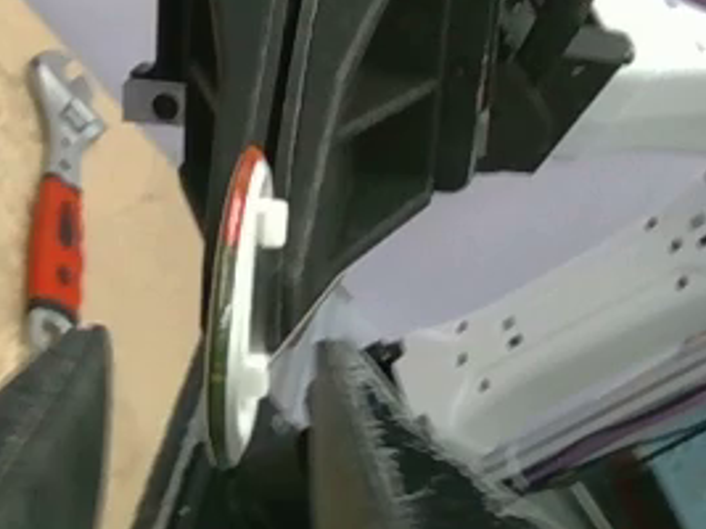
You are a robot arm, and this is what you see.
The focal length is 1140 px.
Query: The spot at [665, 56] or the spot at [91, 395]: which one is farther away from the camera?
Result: the spot at [665, 56]
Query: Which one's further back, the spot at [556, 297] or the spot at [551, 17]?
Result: the spot at [556, 297]
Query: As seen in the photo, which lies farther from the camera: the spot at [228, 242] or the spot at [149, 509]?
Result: the spot at [149, 509]
